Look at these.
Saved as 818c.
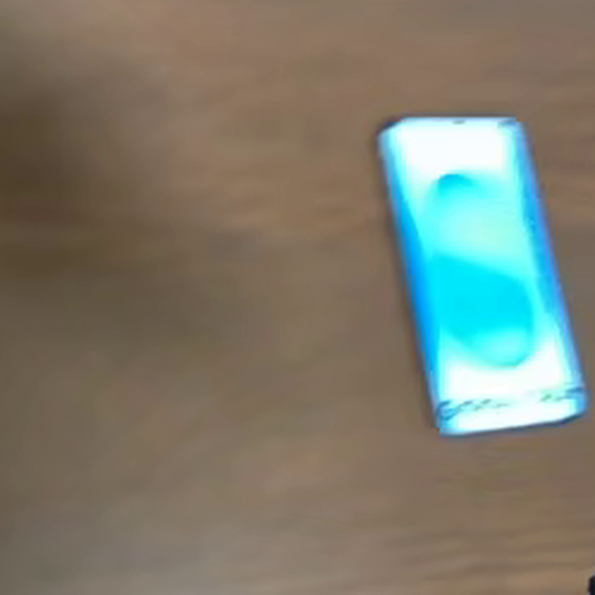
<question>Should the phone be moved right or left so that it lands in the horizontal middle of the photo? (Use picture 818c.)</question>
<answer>left</answer>
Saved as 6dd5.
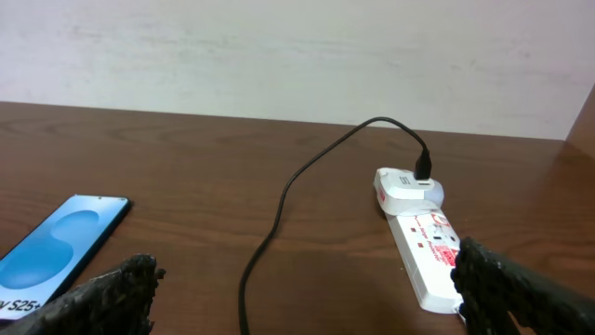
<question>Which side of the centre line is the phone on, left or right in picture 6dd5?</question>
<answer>left</answer>
